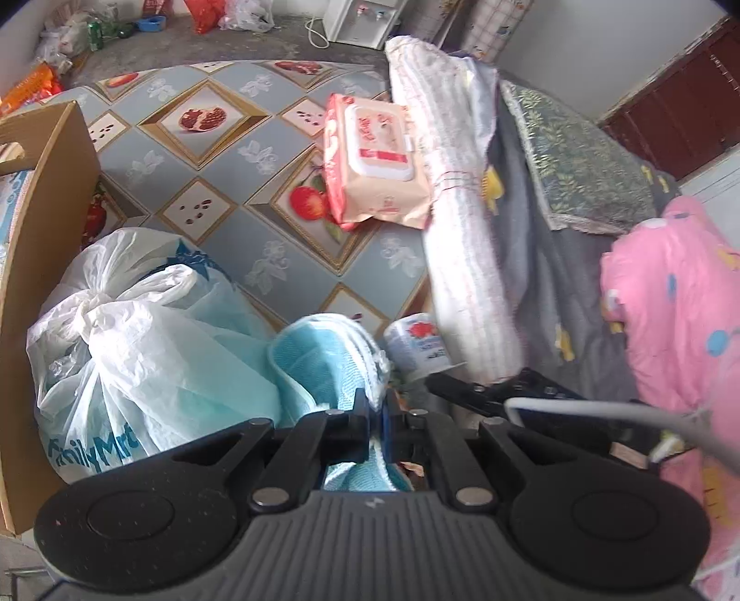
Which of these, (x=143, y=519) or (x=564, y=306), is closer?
(x=143, y=519)

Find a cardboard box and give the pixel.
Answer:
(41, 230)

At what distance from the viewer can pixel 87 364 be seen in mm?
169

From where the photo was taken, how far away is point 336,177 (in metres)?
0.347

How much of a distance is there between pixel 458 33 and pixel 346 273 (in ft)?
5.628

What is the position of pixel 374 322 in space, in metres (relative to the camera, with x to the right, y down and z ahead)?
(0.001, 0.006, 0.360)

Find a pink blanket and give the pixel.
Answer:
[680,323]

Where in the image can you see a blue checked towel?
(323,356)

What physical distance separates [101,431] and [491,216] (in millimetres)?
438

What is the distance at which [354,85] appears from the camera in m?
0.459

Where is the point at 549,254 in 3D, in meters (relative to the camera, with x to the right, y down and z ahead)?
(0.245, -0.087, 0.432)

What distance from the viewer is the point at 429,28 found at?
1.214 m

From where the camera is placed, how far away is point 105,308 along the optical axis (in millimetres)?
174

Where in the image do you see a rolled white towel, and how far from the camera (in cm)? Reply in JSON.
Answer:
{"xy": [462, 230], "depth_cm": 35.8}

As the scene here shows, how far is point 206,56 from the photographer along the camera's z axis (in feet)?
3.087

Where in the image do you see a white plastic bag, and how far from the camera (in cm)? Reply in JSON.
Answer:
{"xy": [138, 351], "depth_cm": 17.3}

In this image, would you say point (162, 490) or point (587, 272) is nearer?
point (162, 490)

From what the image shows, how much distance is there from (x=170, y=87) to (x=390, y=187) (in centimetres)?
36.1

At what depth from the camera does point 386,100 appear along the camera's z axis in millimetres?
473

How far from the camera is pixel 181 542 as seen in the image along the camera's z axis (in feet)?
0.138

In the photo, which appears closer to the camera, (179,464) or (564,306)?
(179,464)

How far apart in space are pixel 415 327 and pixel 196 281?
0.641 ft

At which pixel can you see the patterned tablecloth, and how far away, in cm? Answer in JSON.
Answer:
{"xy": [222, 194], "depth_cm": 33.8}
